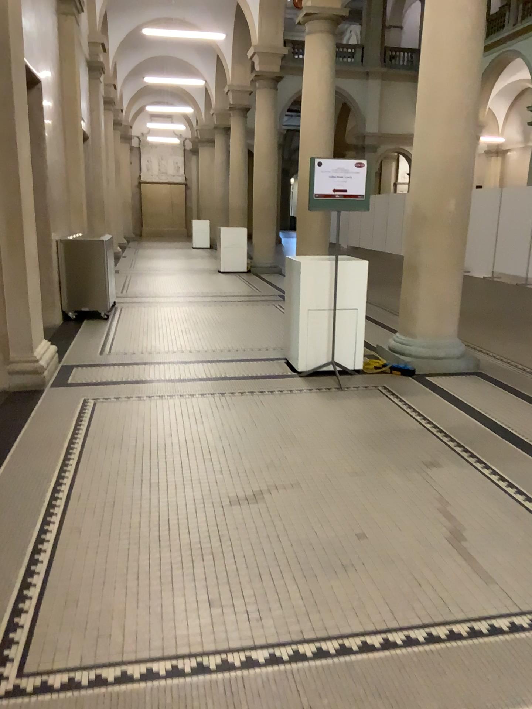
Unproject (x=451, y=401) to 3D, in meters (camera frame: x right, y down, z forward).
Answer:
(1.42, 0.38, 4.55)

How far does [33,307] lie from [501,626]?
3983 mm

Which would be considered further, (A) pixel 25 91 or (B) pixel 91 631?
(A) pixel 25 91

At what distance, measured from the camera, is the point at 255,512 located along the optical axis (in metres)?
2.85

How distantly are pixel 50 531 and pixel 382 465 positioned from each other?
1.80 metres

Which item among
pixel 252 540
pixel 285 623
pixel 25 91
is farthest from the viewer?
pixel 25 91

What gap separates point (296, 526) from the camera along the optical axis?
2.74 metres

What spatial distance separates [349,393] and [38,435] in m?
2.34

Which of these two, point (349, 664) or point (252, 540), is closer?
point (349, 664)

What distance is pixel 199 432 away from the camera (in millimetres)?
3850

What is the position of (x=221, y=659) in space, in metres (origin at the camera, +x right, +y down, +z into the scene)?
(-0.15, 1.00, 1.92)

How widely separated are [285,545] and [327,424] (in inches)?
61.0

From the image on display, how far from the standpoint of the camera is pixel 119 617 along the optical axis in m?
2.11

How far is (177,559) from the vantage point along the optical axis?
2.46m

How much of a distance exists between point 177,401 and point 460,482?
215 cm

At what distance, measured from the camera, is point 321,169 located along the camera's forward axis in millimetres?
4688

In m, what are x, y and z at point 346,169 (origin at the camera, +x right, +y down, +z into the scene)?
(0.63, -1.46, 4.70)

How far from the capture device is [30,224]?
15.0 ft

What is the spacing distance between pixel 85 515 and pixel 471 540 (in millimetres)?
1769

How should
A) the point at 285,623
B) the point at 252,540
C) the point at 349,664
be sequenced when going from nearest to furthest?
the point at 349,664 → the point at 285,623 → the point at 252,540

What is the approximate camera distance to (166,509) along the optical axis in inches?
112

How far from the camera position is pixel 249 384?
4.90m

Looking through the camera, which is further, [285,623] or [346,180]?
[346,180]
